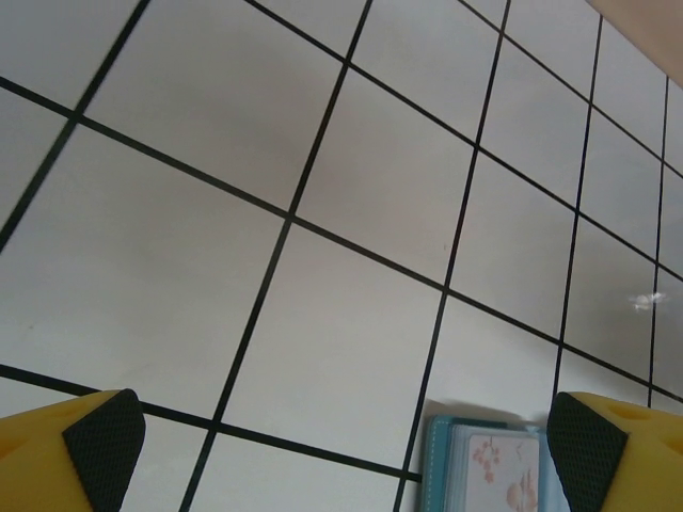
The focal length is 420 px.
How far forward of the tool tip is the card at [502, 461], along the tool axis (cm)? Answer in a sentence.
For the fingertips to be even with the card at [502, 461], the arm must advance 8.2 cm.
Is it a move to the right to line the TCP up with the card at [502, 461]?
Yes.
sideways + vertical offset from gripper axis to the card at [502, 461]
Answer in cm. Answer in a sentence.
To line the gripper up with the card at [502, 461] in its own frame, it should move 8.4 cm to the right and 12.2 cm down.
